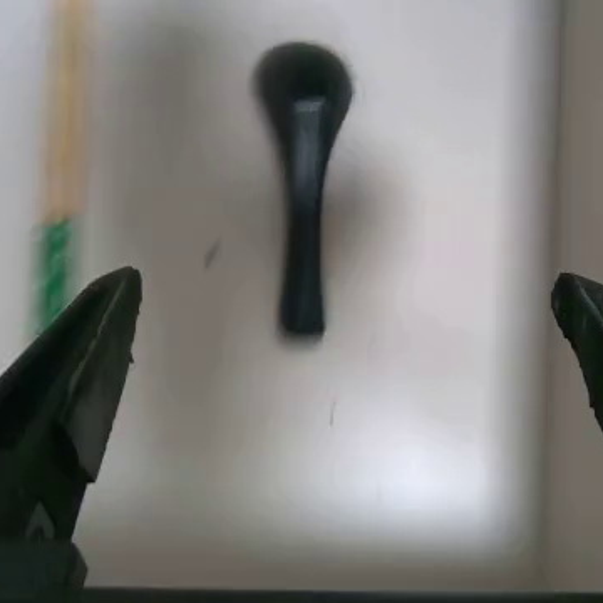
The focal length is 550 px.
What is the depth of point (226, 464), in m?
0.26
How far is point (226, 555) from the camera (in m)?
0.25
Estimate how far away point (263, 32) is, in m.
0.29
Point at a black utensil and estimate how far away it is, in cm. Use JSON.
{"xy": [304, 81], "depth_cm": 27.0}
